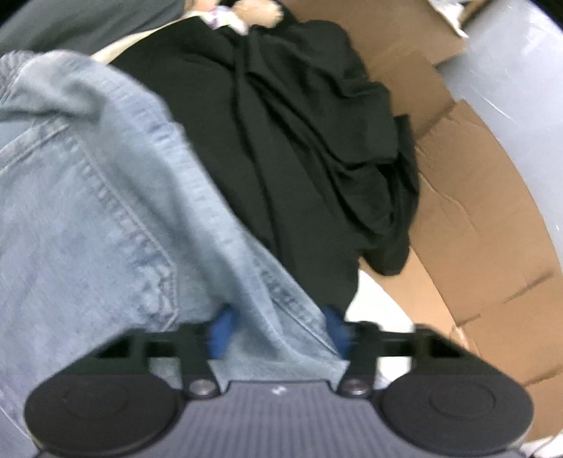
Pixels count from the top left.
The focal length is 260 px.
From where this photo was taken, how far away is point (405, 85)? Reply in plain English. The distance from the camera to point (405, 85) is 0.288 m.
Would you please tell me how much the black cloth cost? I'm sorry, but I can't tell the price of the black cloth from this photo.
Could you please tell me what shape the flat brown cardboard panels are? Roughly rectangular
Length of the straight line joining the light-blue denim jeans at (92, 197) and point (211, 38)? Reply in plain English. distance from the light-blue denim jeans at (92, 197) to point (211, 38) is roughly 0.203 m
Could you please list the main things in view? Denim garment, black cloth, brown cardboard, black gripper
